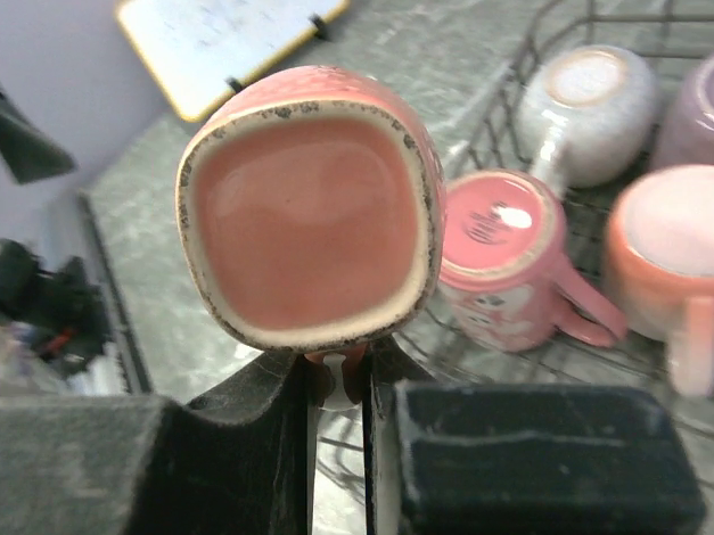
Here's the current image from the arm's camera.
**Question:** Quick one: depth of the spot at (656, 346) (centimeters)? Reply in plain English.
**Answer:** Looks like 30.7 cm.

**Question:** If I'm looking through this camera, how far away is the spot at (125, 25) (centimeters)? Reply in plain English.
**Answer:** The spot at (125, 25) sits about 66.3 cm away.

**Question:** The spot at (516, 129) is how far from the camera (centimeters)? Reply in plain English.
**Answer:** Roughly 43.7 cm.

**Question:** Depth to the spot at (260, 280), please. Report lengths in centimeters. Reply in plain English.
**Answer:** Maybe 7.9 cm.

